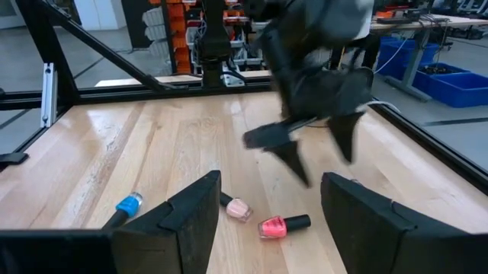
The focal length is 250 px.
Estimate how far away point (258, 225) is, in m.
0.297
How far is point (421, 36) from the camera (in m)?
2.538
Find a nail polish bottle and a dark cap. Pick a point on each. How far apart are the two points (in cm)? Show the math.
Nail polish bottle: at (278, 225), depth ≈ 28.5 cm
Dark cap: at (297, 223), depth ≈ 29.0 cm
Gap in the image plane ≈ 2.3 cm
Depth gap = 29.0 - 28.5 = 0.5 cm
Total distance = sqrt(gap in the image plane^2 + depth gap^2) = sqrt(2.3^2 + 0.5^2) = 2.4 cm
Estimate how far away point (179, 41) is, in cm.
234.6
